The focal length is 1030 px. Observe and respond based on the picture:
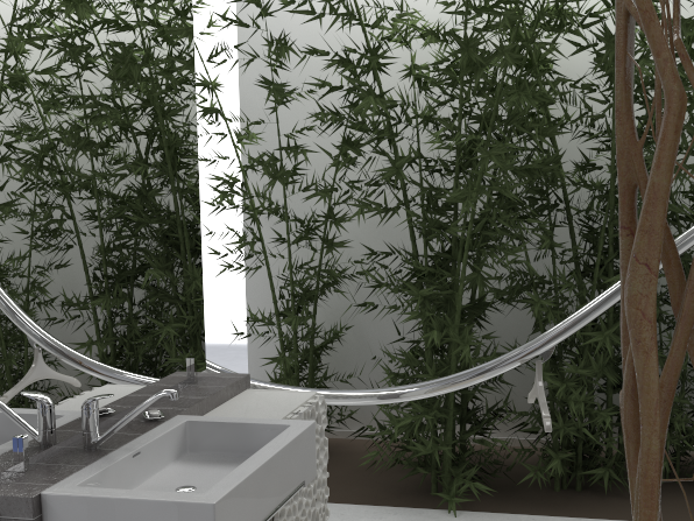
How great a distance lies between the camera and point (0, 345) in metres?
2.28

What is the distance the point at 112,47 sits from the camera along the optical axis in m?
2.73

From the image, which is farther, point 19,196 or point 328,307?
point 328,307

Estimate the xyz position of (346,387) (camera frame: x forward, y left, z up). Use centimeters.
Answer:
(634, 0, -78)

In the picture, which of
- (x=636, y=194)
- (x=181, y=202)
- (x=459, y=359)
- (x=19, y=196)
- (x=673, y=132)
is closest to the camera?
(x=673, y=132)

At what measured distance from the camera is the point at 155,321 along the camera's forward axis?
2.97m

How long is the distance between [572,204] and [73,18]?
12.6 feet

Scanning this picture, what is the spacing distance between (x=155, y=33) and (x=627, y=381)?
1695 millimetres

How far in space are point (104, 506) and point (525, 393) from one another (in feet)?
13.7

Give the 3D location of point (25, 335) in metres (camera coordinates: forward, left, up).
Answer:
(2.37, 0.72, -0.17)

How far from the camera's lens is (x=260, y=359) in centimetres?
648

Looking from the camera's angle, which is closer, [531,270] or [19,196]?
[19,196]

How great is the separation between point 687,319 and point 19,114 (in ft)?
4.91

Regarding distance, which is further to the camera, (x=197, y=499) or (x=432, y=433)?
(x=432, y=433)

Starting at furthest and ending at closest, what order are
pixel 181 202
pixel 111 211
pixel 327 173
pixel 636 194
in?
pixel 327 173, pixel 181 202, pixel 111 211, pixel 636 194

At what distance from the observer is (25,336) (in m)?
2.37

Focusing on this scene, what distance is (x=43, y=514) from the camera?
2.21 meters

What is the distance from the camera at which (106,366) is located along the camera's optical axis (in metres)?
2.71

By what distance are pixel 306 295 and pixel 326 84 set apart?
1.17 m

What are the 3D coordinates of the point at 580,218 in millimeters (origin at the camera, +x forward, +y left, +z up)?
(5373, -1230, 221)

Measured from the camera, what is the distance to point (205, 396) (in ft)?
9.90

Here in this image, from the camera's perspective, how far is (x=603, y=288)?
5.27 meters

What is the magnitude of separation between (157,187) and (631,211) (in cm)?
147
